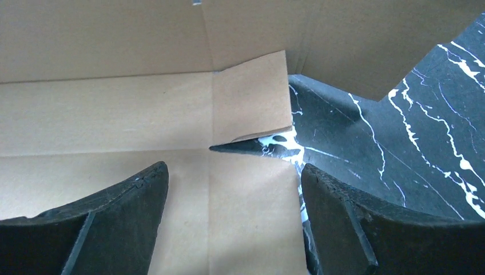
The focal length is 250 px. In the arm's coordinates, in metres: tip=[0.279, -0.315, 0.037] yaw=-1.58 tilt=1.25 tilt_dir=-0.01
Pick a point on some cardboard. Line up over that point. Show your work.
Cardboard: at (90, 129)
Going straight down, the gripper lands at: (234, 175)
Error right in the image ≈ -0.105 m
Error up in the image ≈ 0.035 m
Image right, in the arm's axes = (cos(yaw), sin(yaw)) = (cos(-1.58), sin(-1.58)) = (-0.009, -1.000)
Image up, in the arm's axes = (-sin(yaw), cos(yaw)) = (1.000, -0.009)
Move = error right × image right + error up × image up = -0.105 × (-0.009, -1.000) + 0.035 × (1.000, -0.009) = (0.036, 0.105) m
Goal = tip + move = (0.279, -0.315) + (0.036, 0.105) = (0.315, -0.210) m
Distance to move = √(0.036² + 0.105²) = 0.111 m
Already lined up (within 0.02 m)? 0.111 ≥ 0.02, so no
